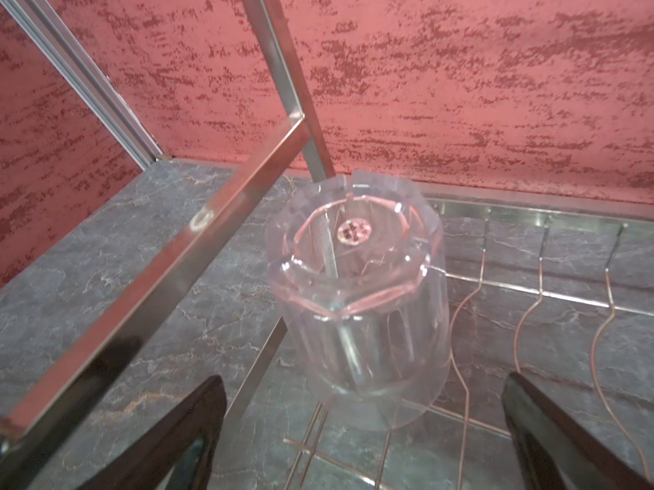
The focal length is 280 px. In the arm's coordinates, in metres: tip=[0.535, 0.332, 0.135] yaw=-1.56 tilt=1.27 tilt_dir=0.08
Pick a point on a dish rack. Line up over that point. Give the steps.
Dish rack: at (38, 425)
Where the gripper would land: (400, 458)
Error right in the picture ≈ -0.076 m
Error up in the picture ≈ -0.012 m (measured parallel to the ground, though from here the point appears above the landing spot)
Picture right, in the arm's axes = (cos(yaw), sin(yaw)) = (cos(-1.56), sin(-1.56)) = (0.011, -1.000)
Picture up, in the arm's axes = (-sin(yaw), cos(yaw)) = (1.000, 0.011)
Move = error right × picture right + error up × picture up = -0.076 × (0.011, -1.000) + (-0.012) × (1.000, 0.011) = (-0.013, 0.076) m
New position = tip + move = (0.535, 0.332) + (-0.013, 0.076) = (0.522, 0.408) m
Length of the move = √((-0.013)² + 0.076²) = 0.077 m
Already lined up (within 0.02 m)? 0.077 ≥ 0.02, so no
